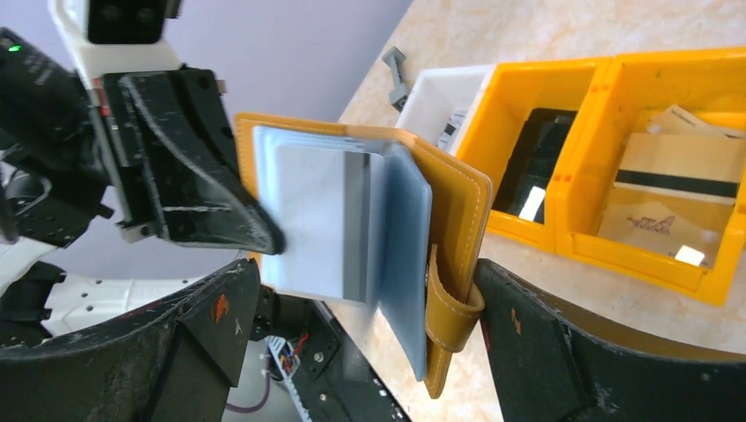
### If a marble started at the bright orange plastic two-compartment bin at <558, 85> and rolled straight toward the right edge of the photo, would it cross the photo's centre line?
No

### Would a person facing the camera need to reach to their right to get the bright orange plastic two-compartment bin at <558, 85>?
No

